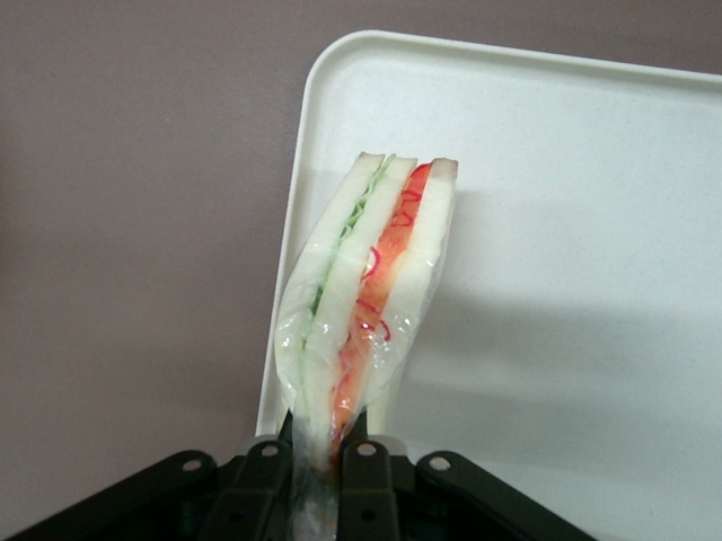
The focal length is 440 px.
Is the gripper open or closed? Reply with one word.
Closed
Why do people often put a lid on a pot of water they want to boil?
The lid traps heat, so the water boils sooner.
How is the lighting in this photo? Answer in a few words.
Rather dim, with soft shadows
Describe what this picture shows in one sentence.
A black gripper is holding a clear-wrapped sandwich with green and orange-red fillings over a white tray on a brownish-grey surface.
What's the 3D distance the tray @ (563, 225) to the plastic-wrapped sandwich @ (367, 293)? Tell me briefly.
The distance is about 142 mm.
which of the tray @ (563, 225) and the plastic-wrapped sandwich @ (367, 293) does the camera see from farther away
Tell me briefly.
It's the tray.
I'm trying to tell which is farther from the camera, the surface at (217, 523) or the surface at (612, 42). Tell me briefly.
The surface at (612, 42).
